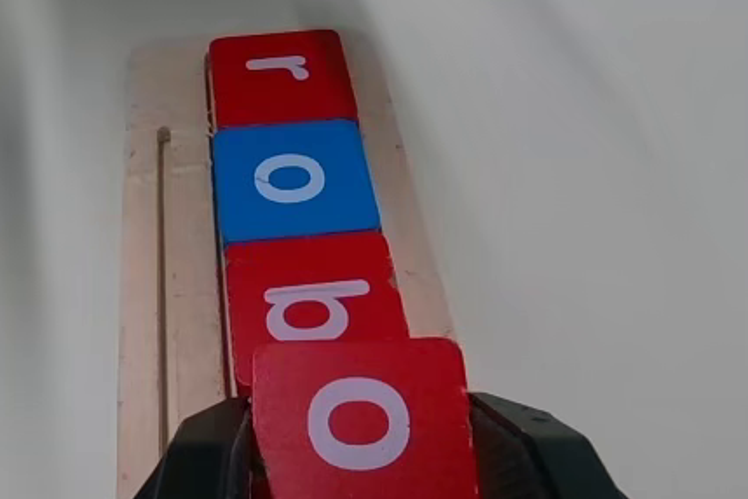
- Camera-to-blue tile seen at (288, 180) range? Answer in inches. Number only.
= 5.5
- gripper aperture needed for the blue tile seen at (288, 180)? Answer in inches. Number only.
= 1.2
